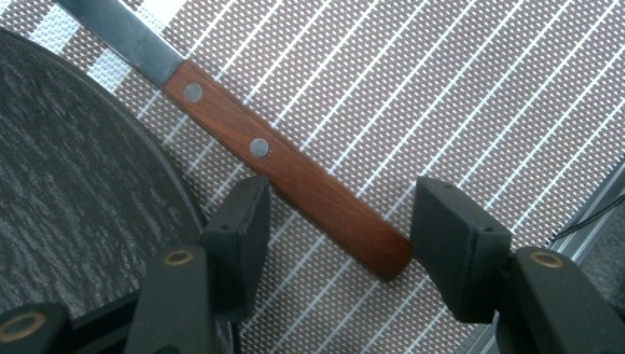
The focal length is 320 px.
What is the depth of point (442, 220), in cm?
7.7
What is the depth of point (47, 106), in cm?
9.1
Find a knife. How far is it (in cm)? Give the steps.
Location: (286, 177)
Opposite edges: (223, 143), (250, 110)
Size in pixels = √((250 - 223)² + (143 - 110)²) = 43 px
Real size ≈ 1.4 cm
Depth = focal length · real size / size in pixels = 320 · 1.4 / 43 = 10.4 cm
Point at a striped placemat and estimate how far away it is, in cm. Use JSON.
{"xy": [473, 96], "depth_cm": 10.9}
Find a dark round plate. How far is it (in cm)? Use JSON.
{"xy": [65, 183], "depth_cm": 9.7}
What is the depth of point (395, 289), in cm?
11.4
